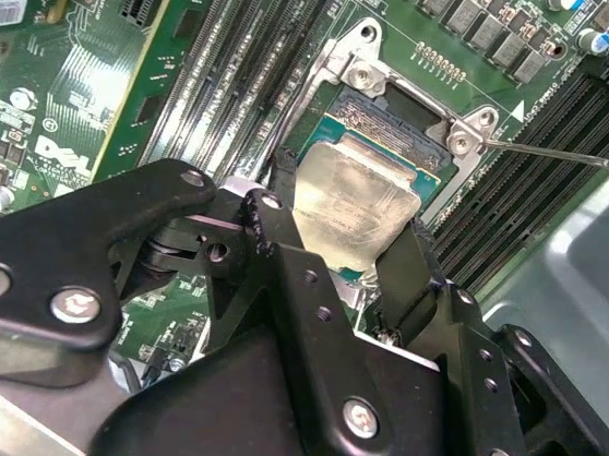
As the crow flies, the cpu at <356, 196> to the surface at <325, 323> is 73 mm.
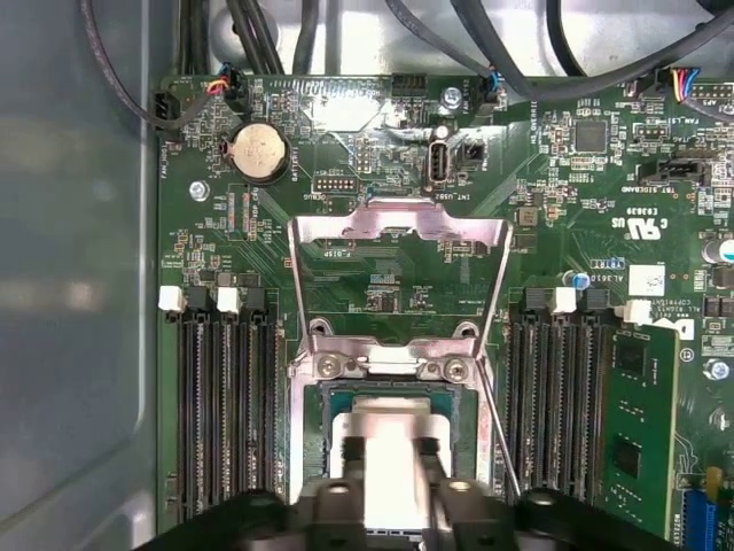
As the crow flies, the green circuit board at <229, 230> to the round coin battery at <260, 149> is 32 mm.
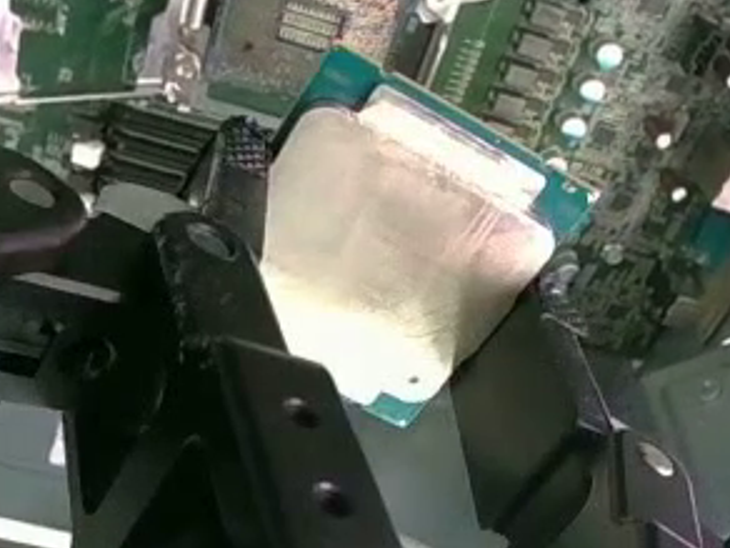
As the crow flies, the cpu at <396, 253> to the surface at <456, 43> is 190 mm.
